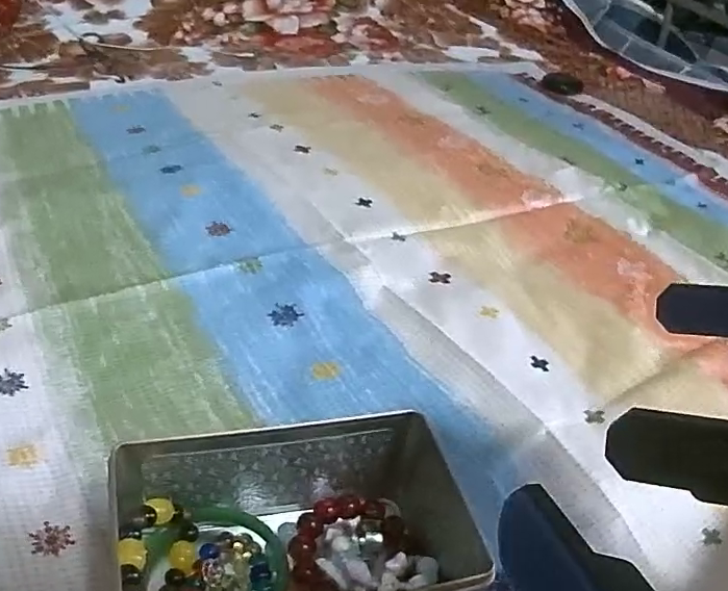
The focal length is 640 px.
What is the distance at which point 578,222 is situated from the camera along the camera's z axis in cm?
63.5

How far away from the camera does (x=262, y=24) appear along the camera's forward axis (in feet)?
3.318

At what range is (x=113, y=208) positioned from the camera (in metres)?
0.516

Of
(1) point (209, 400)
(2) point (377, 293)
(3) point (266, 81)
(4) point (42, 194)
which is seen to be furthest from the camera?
(3) point (266, 81)

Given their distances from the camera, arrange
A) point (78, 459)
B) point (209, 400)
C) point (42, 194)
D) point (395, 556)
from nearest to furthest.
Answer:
point (395, 556)
point (78, 459)
point (209, 400)
point (42, 194)

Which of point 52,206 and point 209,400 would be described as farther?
point 52,206

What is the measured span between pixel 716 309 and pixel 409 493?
6.67 inches

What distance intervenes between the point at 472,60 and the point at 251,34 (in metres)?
0.397

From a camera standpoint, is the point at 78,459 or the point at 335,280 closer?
the point at 78,459

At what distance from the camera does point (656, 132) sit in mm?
937

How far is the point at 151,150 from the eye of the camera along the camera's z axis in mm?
620

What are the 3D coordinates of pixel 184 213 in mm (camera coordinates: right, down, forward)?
(-150, -70, 525)

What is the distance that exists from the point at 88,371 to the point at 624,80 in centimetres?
112.7

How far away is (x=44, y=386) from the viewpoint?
34.7cm

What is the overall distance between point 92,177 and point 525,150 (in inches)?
20.05

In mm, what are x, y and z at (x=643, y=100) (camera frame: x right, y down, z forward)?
(523, -351, 1059)

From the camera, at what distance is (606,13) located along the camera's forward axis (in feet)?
4.356

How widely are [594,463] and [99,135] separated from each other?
569 mm

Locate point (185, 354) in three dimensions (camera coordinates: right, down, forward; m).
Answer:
(-0.113, 0.038, 0.396)

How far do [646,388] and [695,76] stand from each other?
3.453 feet

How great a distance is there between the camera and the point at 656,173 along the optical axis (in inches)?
31.28

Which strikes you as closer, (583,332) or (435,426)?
(435,426)

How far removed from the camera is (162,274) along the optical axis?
45.4 centimetres
